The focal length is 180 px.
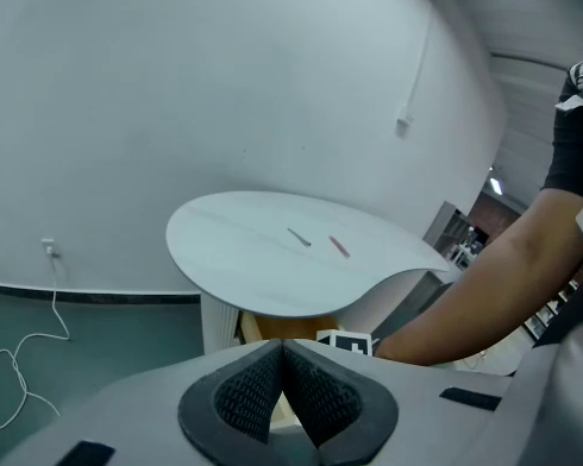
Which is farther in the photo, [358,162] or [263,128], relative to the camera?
[358,162]

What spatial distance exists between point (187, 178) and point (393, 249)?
0.87 metres

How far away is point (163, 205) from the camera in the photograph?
669 millimetres

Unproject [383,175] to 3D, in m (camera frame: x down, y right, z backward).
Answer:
(-0.357, 0.560, -1.033)

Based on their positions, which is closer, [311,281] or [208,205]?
[311,281]

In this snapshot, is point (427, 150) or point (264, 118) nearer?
point (264, 118)

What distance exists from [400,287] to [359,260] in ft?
1.77

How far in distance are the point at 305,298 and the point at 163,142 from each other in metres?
0.73

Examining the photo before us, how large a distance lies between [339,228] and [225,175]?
51.2cm

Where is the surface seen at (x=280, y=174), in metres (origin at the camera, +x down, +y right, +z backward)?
(-0.270, -0.049, -0.810)

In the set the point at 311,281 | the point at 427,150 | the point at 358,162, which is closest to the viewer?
the point at 311,281

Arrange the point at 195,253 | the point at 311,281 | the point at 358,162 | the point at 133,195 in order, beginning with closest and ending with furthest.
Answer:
1. the point at 195,253
2. the point at 311,281
3. the point at 133,195
4. the point at 358,162

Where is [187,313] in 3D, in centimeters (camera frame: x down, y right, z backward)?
(50.0, -65.4, -95.3)

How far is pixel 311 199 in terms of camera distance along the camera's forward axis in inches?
35.62

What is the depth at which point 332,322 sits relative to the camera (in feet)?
1.48

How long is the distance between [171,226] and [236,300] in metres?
0.25

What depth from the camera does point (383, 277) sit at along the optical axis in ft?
1.48

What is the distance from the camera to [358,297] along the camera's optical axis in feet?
1.13

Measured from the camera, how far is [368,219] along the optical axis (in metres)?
0.94

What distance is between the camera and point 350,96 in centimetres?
73.0

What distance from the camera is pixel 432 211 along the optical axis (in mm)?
1446

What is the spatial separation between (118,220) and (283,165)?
0.79 metres

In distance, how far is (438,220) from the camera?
149.7 cm
